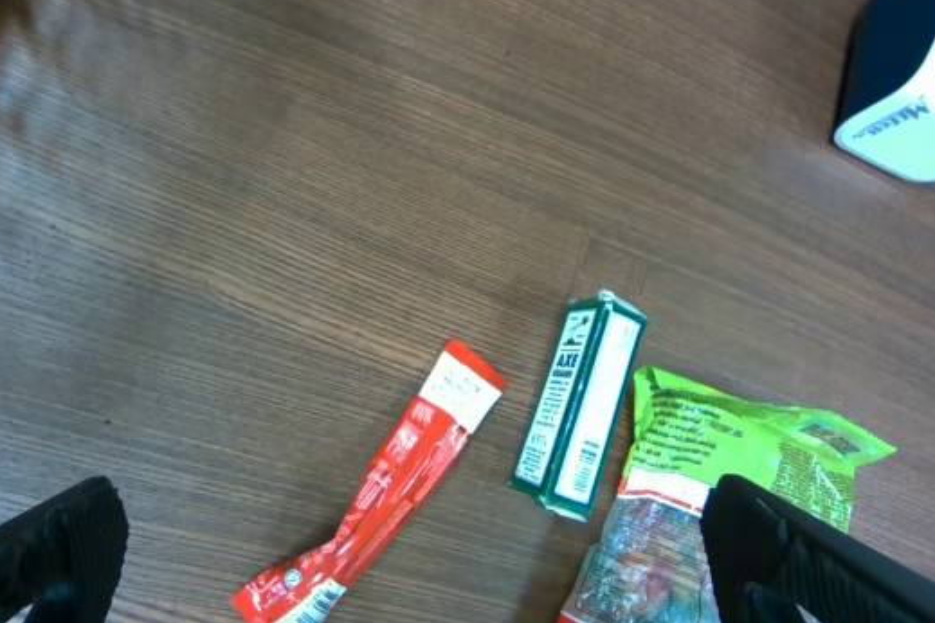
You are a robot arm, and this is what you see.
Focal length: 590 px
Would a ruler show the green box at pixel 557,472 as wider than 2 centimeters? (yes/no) Yes.
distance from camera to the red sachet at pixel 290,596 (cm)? Maybe 23.6 centimeters.
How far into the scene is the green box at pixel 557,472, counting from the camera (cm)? Looks like 24.8 centimeters.
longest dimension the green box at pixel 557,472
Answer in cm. It's about 9.6 centimeters long.
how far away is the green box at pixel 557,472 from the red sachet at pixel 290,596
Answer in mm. Estimated: 121 millimeters.
